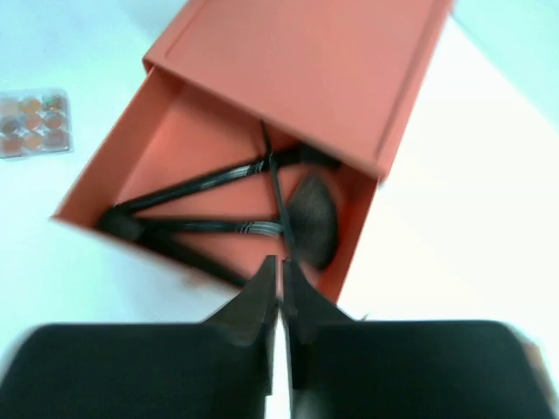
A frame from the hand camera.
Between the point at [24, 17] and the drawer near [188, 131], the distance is twenty-seven centimetres.
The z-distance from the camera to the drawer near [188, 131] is twenty-nine centimetres.
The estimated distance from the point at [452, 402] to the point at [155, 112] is twenty-nine centimetres.
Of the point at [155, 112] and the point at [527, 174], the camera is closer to the point at [155, 112].
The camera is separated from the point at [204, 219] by twenty-seven centimetres.
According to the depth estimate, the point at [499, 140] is forty-four centimetres from the camera.
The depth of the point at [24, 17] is thirty-eight centimetres.
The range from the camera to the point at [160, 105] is twenty-eight centimetres.
